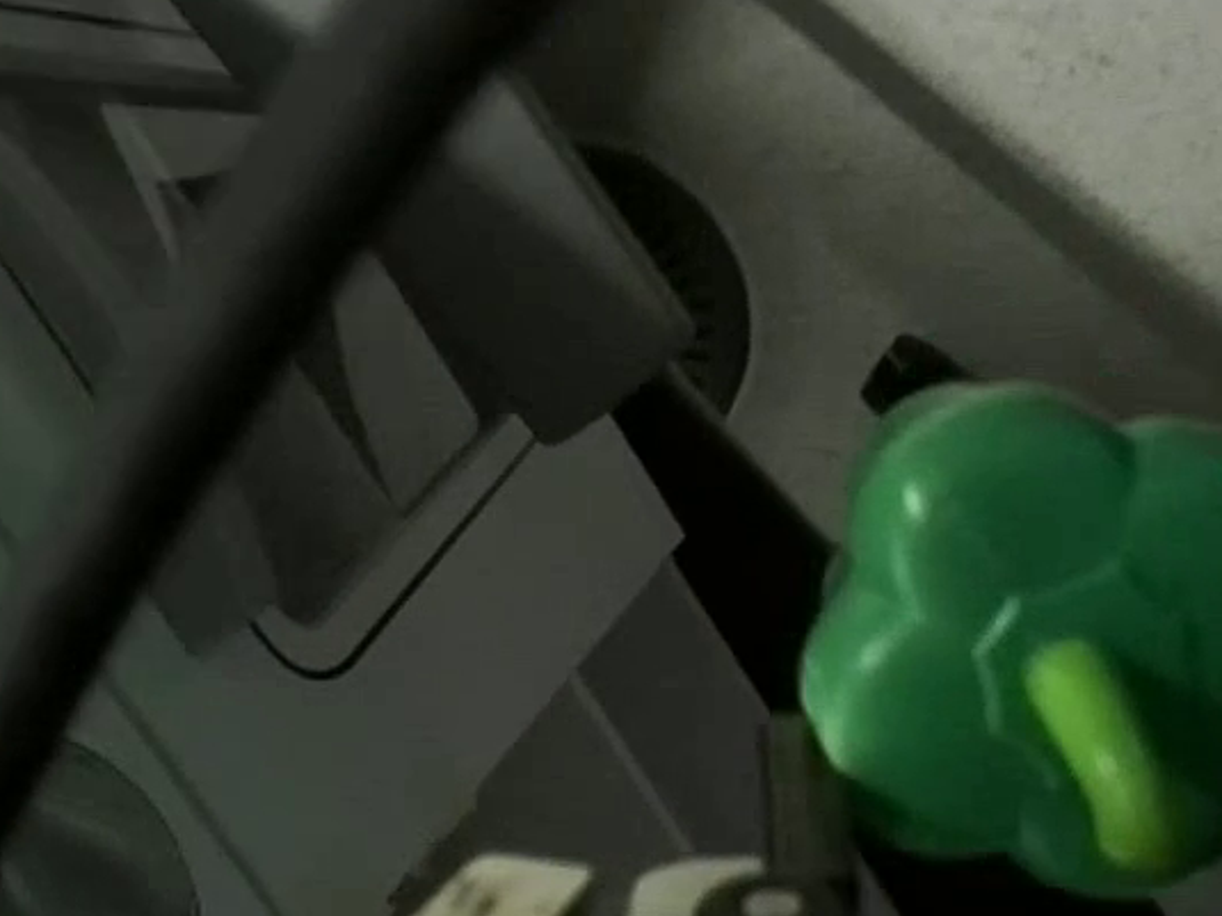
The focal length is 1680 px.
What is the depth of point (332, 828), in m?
0.341
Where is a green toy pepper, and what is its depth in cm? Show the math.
Location: (1058, 631)
Opposite edges: (1005, 853), (1106, 422)
Size in pixels = √((1106 - 1005)² + (853 - 422)²) = 443 px
True size ≈ 4.0 cm
Depth = focal length × true size / size in pixels = 1680 × 4.0 / 443 = 15.2 cm
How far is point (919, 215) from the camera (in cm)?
103.9
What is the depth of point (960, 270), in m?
1.043
